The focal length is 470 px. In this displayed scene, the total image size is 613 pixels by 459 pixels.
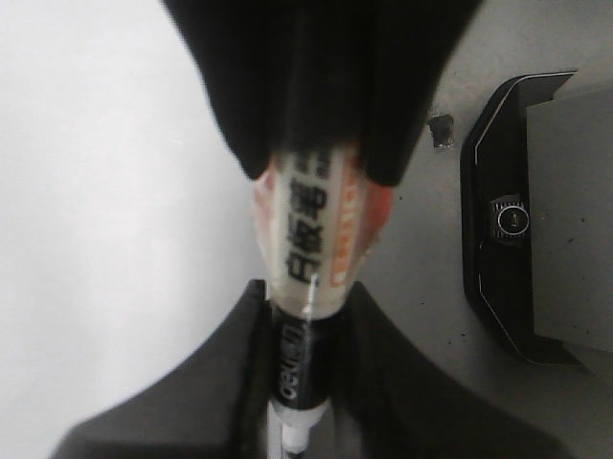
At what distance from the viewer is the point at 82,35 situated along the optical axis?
0.883 ft

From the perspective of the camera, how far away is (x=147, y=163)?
28.2 cm

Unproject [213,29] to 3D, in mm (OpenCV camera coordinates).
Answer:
(-13, -26, 67)

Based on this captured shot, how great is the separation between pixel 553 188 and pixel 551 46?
1.168 ft

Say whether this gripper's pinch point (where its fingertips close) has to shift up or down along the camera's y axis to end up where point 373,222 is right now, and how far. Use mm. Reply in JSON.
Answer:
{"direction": "up", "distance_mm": 31}

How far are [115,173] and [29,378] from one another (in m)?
0.122

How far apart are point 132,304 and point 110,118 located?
10.9cm

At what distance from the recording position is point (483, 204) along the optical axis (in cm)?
80.2

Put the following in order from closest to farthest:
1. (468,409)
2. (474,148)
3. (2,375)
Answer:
(468,409), (2,375), (474,148)

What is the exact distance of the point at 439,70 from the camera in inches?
2.64

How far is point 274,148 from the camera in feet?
0.253

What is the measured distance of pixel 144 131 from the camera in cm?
28.1

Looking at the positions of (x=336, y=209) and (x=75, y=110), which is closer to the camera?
(x=336, y=209)

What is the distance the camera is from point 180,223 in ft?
0.977

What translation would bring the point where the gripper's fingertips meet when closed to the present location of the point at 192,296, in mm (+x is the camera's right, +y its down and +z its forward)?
(-73, 22, 184)

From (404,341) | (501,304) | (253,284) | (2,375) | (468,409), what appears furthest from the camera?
(501,304)

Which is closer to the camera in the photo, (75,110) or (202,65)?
(202,65)

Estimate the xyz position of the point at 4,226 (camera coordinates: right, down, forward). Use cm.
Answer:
(-16.8, 0.9, 26.4)

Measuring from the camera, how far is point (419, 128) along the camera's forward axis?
7.4 centimetres

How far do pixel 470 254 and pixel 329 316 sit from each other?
806 mm

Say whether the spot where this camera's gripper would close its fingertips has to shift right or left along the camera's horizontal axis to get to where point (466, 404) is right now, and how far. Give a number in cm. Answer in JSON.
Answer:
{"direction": "right", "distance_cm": 2.3}

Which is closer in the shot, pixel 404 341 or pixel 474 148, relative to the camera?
pixel 404 341

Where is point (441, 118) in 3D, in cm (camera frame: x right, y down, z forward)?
(25.8, -17.7, 91.3)

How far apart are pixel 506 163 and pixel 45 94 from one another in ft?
2.330

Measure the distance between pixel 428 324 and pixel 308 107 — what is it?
0.875 meters

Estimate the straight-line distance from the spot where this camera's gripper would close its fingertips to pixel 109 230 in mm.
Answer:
194

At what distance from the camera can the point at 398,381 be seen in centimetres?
7.0
